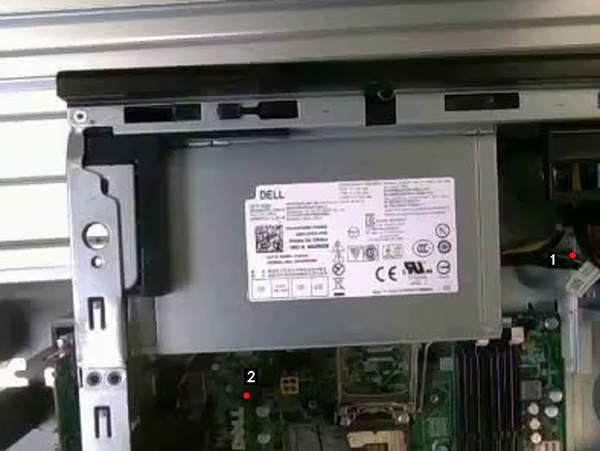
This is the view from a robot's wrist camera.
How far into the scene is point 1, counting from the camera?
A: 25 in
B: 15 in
B

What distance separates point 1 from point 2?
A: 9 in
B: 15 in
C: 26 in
A

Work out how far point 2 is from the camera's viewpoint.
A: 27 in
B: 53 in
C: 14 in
C

